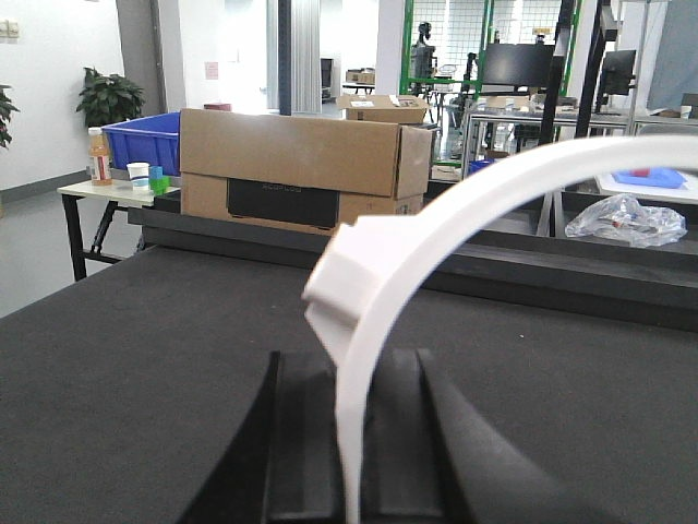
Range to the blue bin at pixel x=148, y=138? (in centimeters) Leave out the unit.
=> 174.3
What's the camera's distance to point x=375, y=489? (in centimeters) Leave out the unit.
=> 7.4
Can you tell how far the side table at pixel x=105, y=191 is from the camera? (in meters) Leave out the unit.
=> 1.758
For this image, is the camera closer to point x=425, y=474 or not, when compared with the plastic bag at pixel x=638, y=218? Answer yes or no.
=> Yes
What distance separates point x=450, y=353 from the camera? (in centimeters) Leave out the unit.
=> 77.8
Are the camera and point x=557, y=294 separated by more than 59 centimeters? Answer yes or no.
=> Yes
